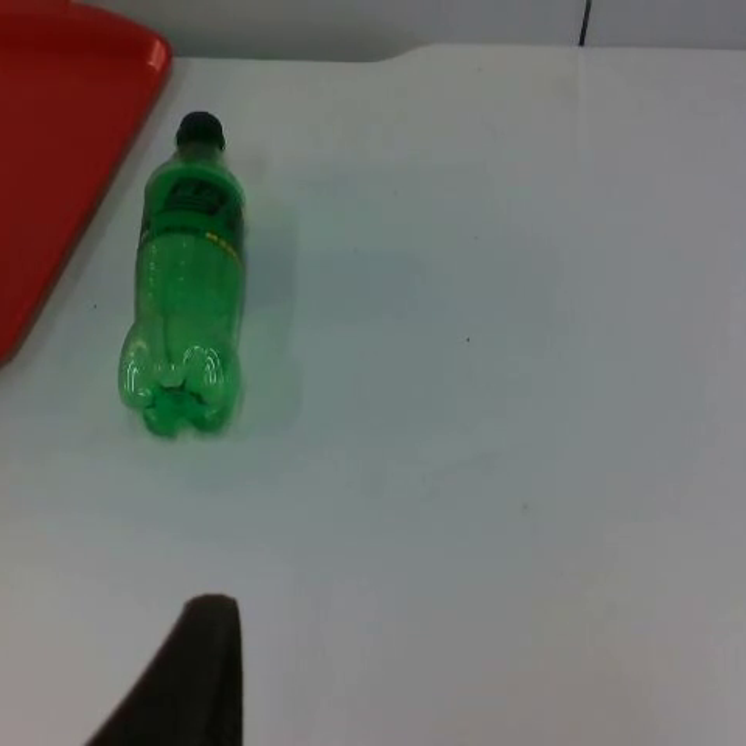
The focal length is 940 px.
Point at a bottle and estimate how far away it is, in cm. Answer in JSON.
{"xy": [181, 376], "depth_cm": 45.9}
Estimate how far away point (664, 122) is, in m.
0.647
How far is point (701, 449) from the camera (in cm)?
47.1
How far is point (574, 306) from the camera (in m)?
0.539
